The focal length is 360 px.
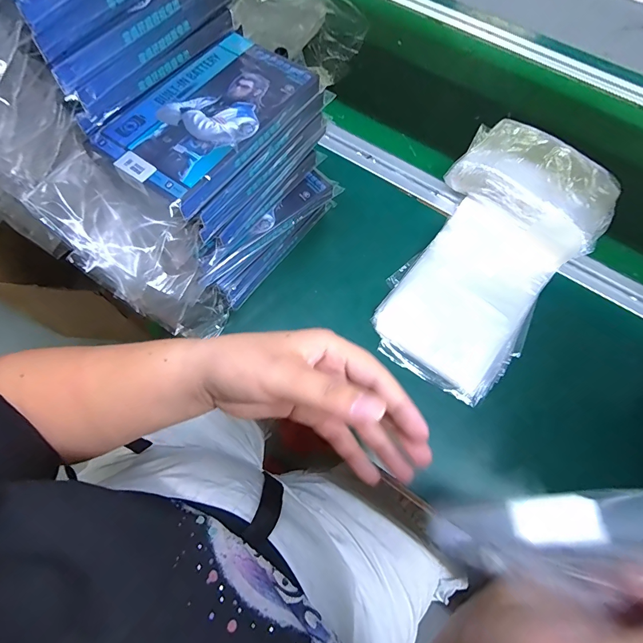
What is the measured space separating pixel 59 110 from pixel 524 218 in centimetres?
43.6

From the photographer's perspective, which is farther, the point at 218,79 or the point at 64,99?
the point at 218,79

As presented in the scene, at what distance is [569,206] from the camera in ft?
1.280

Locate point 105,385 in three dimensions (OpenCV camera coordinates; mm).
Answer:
(-148, 44, 247)

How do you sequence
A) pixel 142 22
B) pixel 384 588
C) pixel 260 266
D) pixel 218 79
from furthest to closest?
pixel 384 588
pixel 260 266
pixel 218 79
pixel 142 22

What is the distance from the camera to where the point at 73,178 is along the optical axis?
269 millimetres

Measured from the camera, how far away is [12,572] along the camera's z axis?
0.497ft

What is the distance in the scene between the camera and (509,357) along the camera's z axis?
0.368 m

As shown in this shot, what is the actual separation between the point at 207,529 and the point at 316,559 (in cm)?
19.7

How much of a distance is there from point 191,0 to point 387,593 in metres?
0.597

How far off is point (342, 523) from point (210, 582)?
293 mm

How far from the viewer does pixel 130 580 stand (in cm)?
17.6

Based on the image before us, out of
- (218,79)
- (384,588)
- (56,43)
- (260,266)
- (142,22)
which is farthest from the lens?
(384,588)

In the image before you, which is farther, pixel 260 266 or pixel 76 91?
pixel 260 266

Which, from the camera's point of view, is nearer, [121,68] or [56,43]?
[56,43]

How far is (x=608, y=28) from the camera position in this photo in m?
0.266

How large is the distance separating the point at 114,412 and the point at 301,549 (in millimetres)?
227

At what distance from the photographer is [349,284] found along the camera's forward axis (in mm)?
408

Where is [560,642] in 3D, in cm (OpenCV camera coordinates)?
(8.1, 10.8, 12.2)

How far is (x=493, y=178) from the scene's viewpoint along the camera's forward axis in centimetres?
40.4

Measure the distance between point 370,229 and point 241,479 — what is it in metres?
0.317

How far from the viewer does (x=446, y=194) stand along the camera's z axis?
1.509ft

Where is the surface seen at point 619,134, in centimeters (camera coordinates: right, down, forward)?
(42.7, -26.9, 51.7)
